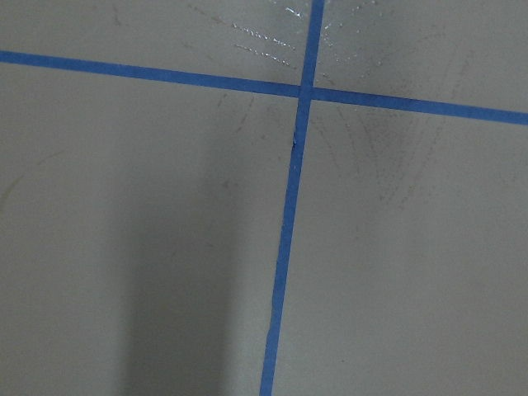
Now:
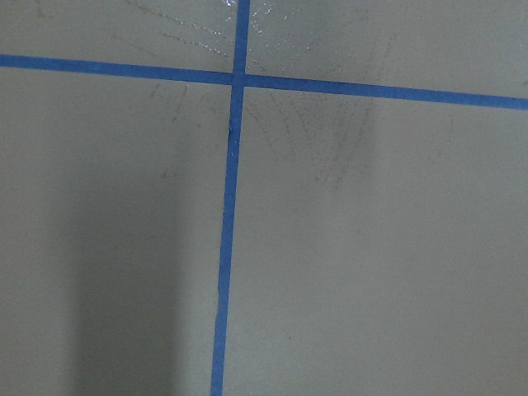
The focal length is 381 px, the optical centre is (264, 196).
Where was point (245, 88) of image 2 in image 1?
[312, 101]
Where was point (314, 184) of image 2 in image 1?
[378, 203]
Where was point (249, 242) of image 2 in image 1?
[306, 259]
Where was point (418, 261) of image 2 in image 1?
[485, 291]
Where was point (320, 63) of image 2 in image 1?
[391, 78]
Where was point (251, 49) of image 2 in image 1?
[320, 62]
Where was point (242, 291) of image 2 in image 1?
[296, 308]
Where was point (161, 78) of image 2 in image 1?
[228, 88]
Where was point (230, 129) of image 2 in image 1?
[294, 141]
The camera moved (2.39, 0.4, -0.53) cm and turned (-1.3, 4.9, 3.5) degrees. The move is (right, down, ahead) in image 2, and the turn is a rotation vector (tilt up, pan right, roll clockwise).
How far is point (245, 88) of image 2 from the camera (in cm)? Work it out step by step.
Same point in image 1: (312, 101)
Lens distortion: small
Corrected for the turn = (312, 101) rotated by (1.3, -4.9, -3.5) degrees = (273, 91)
Parallax in x = 273 - 245 = 28 px
Pixels from centre = 273 - 264 = 9 px
Depth = (focal length · move right - pixels from centre · move ahead) / parallax = (381 · 2.39 - 9 · (-0.53)) / 28 = (910.59 - (-4.77)) / 28 = 915.36 / 28 = 32.7 cm
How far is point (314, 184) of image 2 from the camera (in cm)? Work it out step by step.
Same point in image 1: (378, 203)
Lens distortion: small
Corrected for the turn = (378, 203) rotated by (1.3, -4.9, -3.5) degrees = (343, 188)
Parallax in x = 343 - 314 = 29 px
Pixels from centre = 343 - 264 = 79 px
Depth = (focal length · move right - pixels from centre · move ahead) / parallax = (381 · 2.39 - 79 · (-0.53)) / 29 = (910.59 - (-41.87)) / 29 = 952.46 / 29 = 32.8 cm
